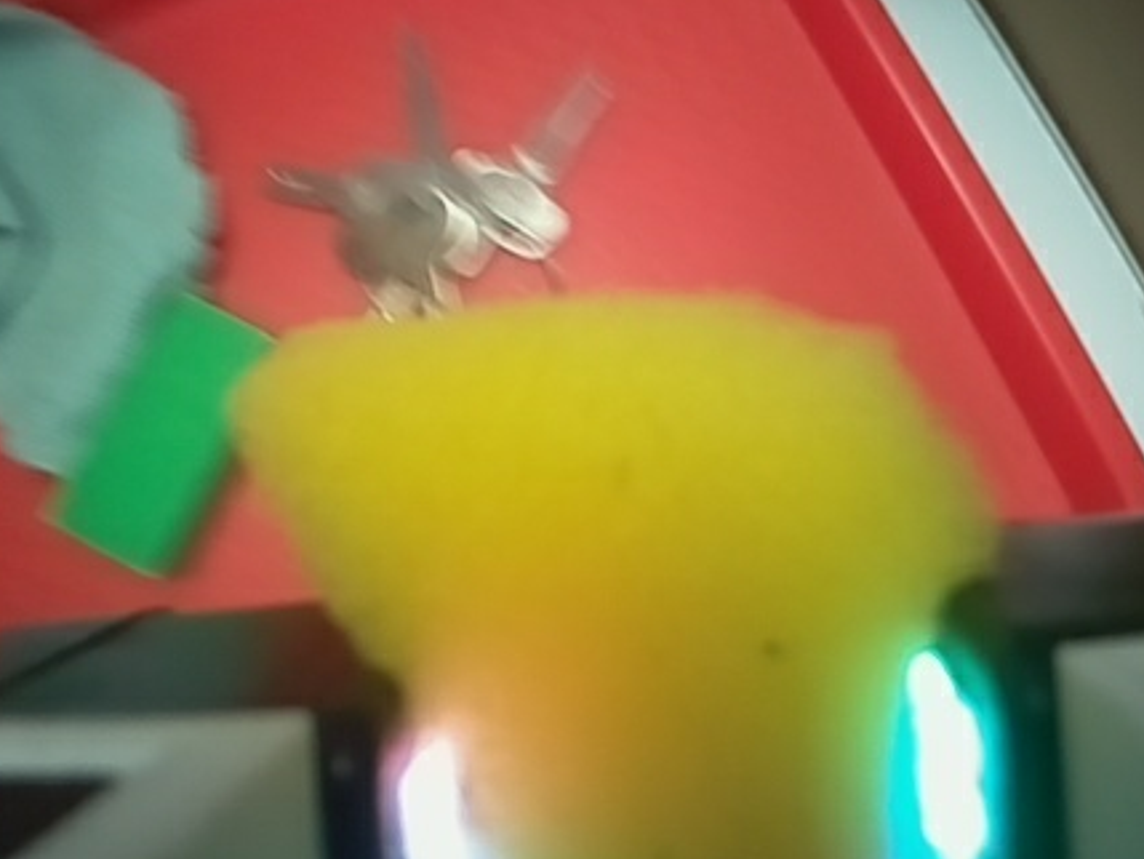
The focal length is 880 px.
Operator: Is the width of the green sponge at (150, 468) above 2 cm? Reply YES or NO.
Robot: YES
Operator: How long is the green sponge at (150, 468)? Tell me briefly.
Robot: About 6.2 cm, I think.
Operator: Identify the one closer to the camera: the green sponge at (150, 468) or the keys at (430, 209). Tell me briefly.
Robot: The green sponge.
